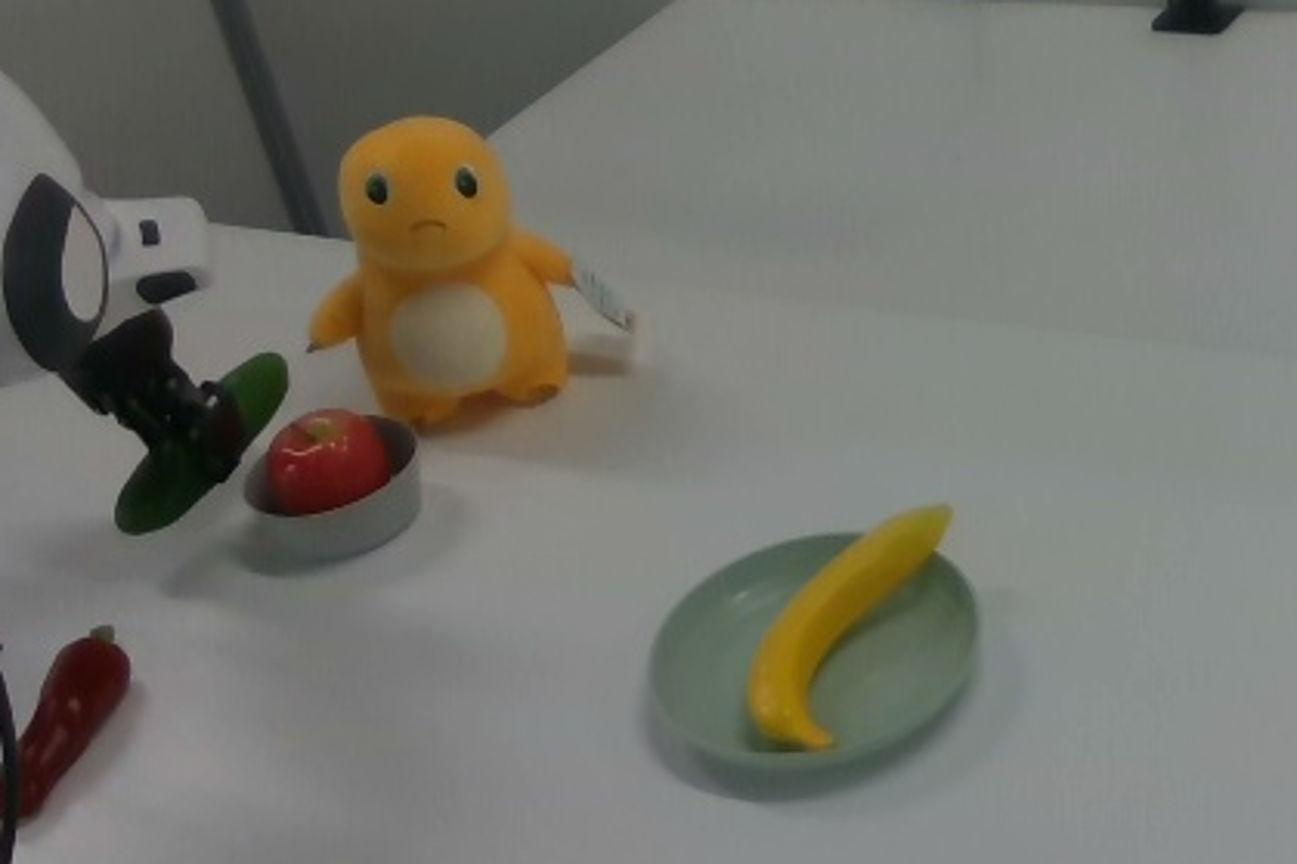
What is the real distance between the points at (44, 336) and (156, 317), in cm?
17.8
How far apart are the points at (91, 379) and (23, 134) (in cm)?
19.0
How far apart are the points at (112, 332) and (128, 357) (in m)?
0.020
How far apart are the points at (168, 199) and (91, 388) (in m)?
0.129
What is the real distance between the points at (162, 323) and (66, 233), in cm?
17.5
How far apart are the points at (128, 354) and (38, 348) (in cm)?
16.3
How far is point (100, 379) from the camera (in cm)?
117.2
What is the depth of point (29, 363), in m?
1.011
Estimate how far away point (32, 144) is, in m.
1.045
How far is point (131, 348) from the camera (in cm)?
116.8
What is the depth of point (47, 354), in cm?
101.5
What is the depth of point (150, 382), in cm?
120.1
